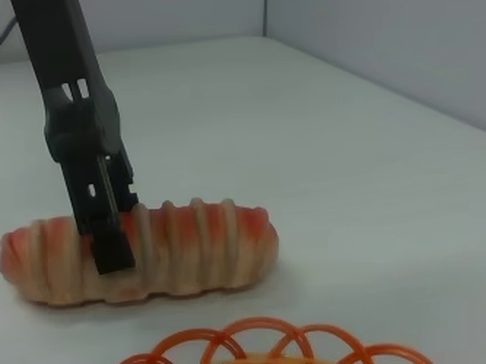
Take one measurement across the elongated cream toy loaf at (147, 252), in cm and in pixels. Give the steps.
Real span: about 14.2 cm
Opposite edges: (0, 270), (276, 237)
Span in pixels = sqrt((276 - 0)^2 + (270 - 237)^2) = 278 px
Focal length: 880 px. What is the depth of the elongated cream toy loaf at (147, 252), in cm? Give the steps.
Depth = focal length * real span / span in pixels = 880 * 14.2 / 278 = 44.9 cm
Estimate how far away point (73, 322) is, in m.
0.44
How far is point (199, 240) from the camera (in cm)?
44.9
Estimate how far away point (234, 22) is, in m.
0.98
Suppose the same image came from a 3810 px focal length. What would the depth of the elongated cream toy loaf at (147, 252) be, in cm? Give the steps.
Depth = focal length * real span / span in pixels = 3810 * 14.2 / 278 = 194.6 cm
